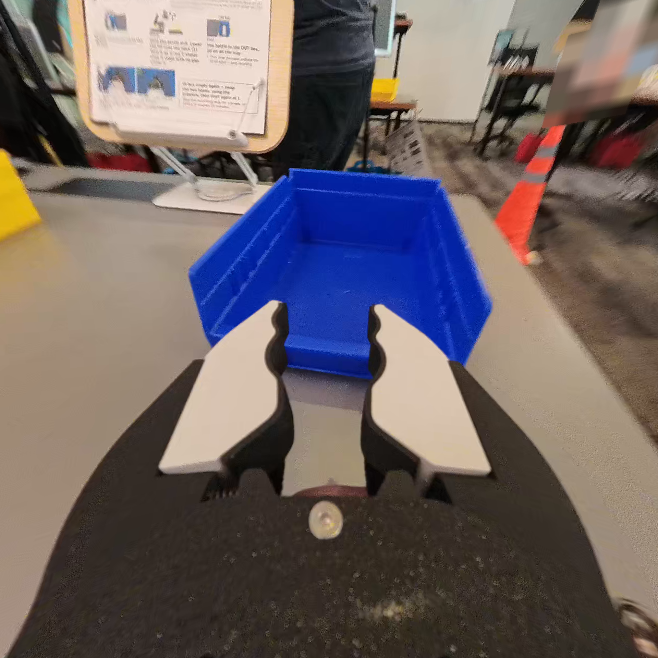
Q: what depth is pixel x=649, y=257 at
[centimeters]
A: approximately 177.7 cm
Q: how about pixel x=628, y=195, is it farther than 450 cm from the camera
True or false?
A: false
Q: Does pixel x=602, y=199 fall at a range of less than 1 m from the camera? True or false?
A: false
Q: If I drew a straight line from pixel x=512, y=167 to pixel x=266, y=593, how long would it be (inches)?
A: approximately 173.2 in
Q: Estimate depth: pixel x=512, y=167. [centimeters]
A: approximately 330.1 cm
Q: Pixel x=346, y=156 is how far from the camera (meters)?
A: approximately 1.189 m
